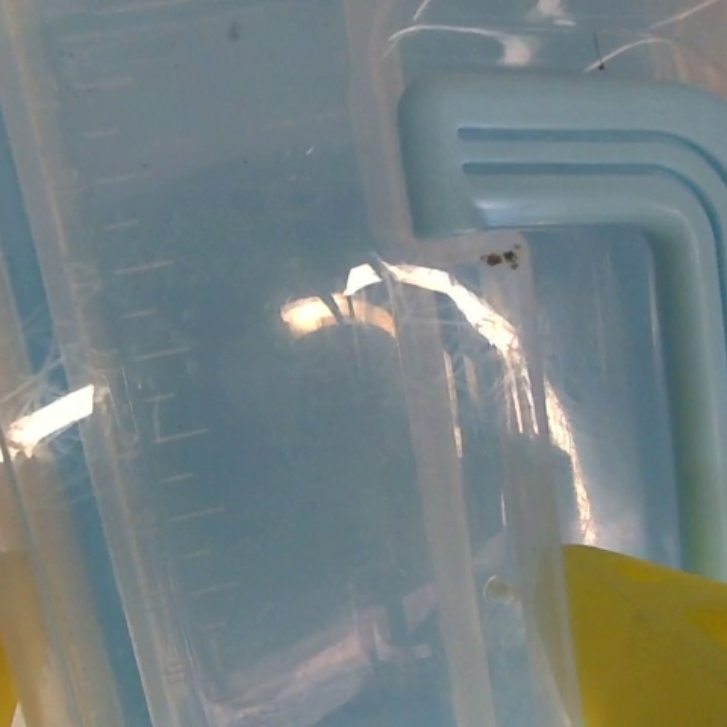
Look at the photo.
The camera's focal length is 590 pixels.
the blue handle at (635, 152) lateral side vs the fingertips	Right
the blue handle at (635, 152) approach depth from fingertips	0.150 m
